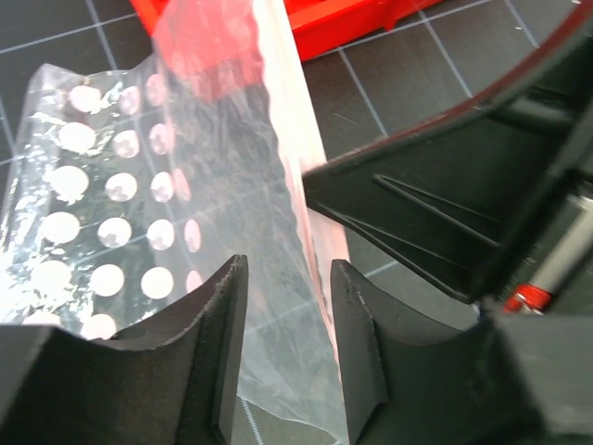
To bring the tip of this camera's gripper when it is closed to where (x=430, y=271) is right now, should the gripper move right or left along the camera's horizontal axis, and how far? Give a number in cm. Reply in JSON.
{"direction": "right", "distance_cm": 5.1}

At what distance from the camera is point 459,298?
0.124 m

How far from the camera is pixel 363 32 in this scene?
363mm

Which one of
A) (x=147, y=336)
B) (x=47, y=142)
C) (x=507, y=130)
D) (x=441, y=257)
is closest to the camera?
(x=147, y=336)

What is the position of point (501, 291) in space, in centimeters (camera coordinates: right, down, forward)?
(6.3, 2.1, 11.1)

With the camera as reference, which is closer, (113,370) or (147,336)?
(113,370)

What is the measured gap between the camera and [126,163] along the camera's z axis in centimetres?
32.1

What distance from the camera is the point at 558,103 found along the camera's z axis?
0.315 ft

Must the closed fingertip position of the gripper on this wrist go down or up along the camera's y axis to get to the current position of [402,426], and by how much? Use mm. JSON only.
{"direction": "down", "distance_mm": 17}

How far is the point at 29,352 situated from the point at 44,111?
1.227 ft

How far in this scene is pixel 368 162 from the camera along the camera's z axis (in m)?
0.133

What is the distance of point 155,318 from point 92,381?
0.167ft

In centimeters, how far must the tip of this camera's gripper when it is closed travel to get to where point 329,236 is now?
2.4

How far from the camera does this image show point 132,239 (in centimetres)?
30.6

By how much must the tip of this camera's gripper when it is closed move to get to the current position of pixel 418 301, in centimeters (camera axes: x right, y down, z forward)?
(10.9, 4.9, 16.8)

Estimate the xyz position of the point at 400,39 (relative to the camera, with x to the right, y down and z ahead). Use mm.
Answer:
(108, -194, 378)

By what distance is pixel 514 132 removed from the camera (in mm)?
106

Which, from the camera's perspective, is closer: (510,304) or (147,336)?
(147,336)

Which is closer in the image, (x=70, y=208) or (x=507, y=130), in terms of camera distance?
(x=507, y=130)

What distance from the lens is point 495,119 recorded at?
10.6cm

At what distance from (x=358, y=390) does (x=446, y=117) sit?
0.087m

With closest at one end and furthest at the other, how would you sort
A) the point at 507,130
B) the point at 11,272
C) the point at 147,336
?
the point at 147,336 < the point at 507,130 < the point at 11,272

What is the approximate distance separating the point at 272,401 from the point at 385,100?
0.292 m

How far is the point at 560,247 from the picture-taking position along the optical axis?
0.314ft

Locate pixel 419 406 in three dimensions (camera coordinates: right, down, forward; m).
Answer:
(0.019, 0.028, 0.055)

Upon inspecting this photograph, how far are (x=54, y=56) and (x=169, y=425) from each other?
1.297ft

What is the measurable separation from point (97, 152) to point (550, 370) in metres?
0.359
